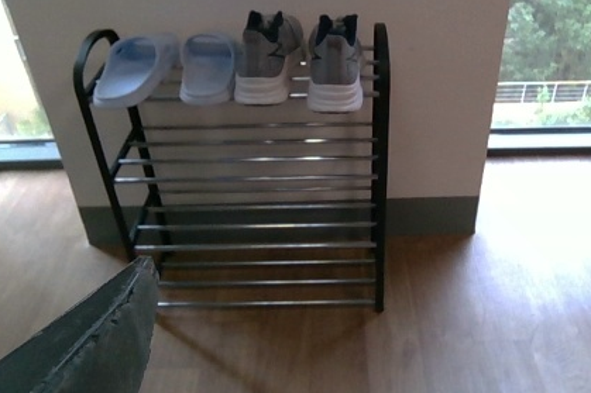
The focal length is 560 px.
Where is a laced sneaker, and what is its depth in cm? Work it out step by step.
Pixel: (271, 38)
Opposite edges: (266, 102), (274, 16)
Size in the image = √((274 - 266)² + (102 - 16)²) = 86 px
Real size ≈ 14.1 cm
Distance from the camera = focal length · real size / size in the image = 560 · 14.1 / 86 = 91.8 cm
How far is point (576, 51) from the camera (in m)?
1.562
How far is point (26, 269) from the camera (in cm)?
118.9
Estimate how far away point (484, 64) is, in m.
1.045
